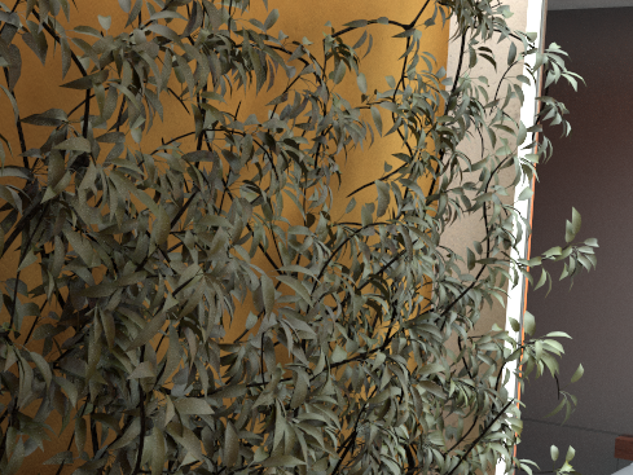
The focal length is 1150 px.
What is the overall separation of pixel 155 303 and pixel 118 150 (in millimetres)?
299

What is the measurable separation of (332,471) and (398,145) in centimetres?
129

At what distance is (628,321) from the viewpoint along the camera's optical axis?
6.59m

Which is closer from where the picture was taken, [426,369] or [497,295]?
[426,369]

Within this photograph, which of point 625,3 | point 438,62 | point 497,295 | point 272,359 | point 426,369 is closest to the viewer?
point 272,359

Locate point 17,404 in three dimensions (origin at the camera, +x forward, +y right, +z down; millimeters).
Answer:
(1673, -444, 248)

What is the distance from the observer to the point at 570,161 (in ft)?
22.2

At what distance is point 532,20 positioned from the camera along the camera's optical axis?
359cm

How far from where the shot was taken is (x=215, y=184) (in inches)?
87.4

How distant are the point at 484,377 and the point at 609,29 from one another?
12.9ft

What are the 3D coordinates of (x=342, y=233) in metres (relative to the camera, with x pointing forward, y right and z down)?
(2.80, 0.06, -0.01)

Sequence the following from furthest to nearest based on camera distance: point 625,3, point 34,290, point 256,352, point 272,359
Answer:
point 625,3 → point 256,352 → point 272,359 → point 34,290

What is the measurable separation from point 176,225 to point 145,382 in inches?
18.5

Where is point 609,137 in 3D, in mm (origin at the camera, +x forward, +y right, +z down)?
(6649, 1640, -562)

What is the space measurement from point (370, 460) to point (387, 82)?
1101 mm

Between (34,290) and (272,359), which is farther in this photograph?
(272,359)

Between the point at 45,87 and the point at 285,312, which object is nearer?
the point at 45,87

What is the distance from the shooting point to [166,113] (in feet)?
8.05

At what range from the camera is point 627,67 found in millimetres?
6604

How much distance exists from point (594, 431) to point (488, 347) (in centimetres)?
361

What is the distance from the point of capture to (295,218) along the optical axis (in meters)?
2.95

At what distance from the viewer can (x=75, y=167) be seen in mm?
1795

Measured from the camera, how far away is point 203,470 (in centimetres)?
178
